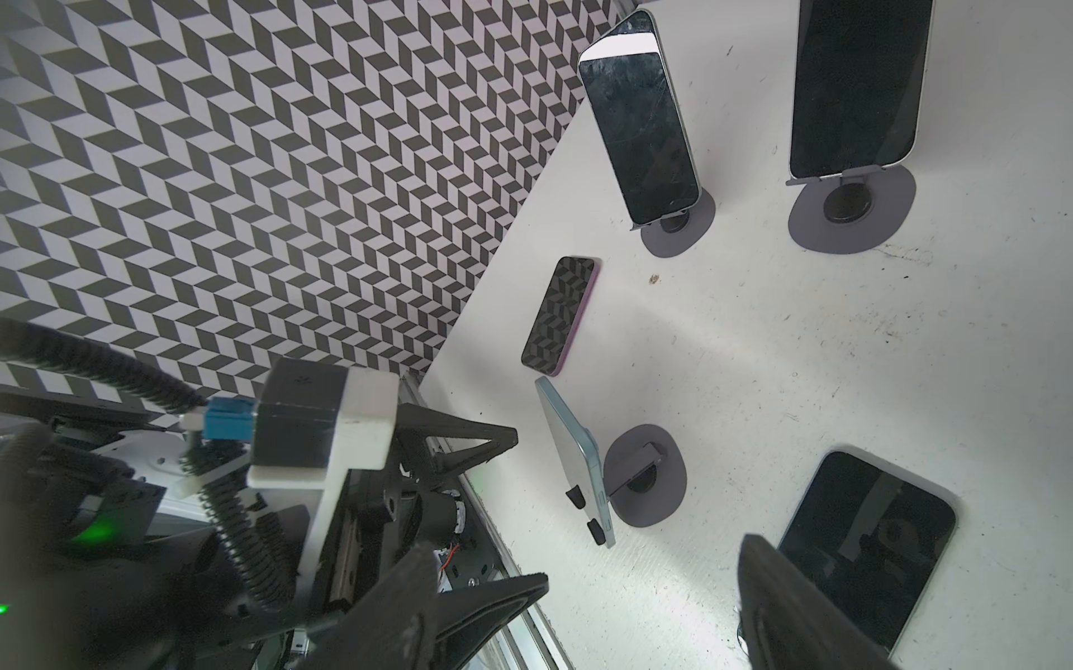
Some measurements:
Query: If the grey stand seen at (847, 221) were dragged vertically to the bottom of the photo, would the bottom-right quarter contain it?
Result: yes
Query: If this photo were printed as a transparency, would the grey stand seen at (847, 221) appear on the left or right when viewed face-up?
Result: right
